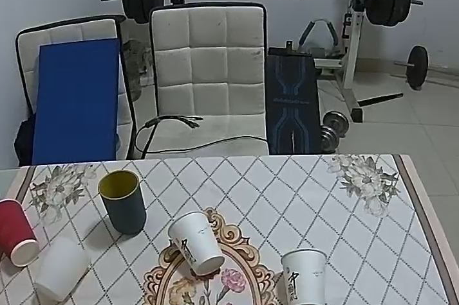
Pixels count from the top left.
If the plain white cup seen at (194, 238) were in the middle of the frame, which direction, left or right, would the camera turn to put the dark green cup seen at (118, 189) there instead?
A) left
B) right
Answer:
A
Turn the image a quarter turn anticlockwise: which of the plain white cup seen at (194, 238) or the dark green cup seen at (118, 189) is then nearer the left-hand edge?
A) the dark green cup
B) the plain white cup
Answer:
A
In a horizontally flipped print of this photo, which half, right or left, should you tell a friend to check for the dark green cup seen at (118, 189)?
A) right
B) left
Answer:
A
Would the dark green cup seen at (118, 189) have a smaller row number than the plain white cup seen at (194, 238) in an image array where row 0 is the top?
A) yes
B) no
Answer:
A
